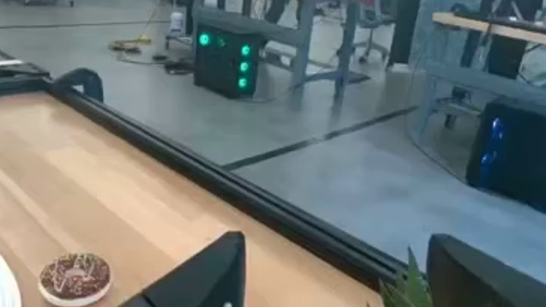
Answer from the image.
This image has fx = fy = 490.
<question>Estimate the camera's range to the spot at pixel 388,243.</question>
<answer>The spot at pixel 388,243 sits about 195.2 cm away.</answer>
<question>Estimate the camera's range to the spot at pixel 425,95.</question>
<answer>The spot at pixel 425,95 sits about 309.7 cm away.</answer>
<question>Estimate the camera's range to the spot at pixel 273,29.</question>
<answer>The spot at pixel 273,29 sits about 340.5 cm away.</answer>
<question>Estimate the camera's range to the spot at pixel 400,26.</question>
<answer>The spot at pixel 400,26 sits about 465.4 cm away.</answer>
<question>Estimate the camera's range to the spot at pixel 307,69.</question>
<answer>The spot at pixel 307,69 sits about 360.1 cm away.</answer>
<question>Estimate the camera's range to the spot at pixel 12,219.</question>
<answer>The spot at pixel 12,219 sits about 42.6 cm away.</answer>
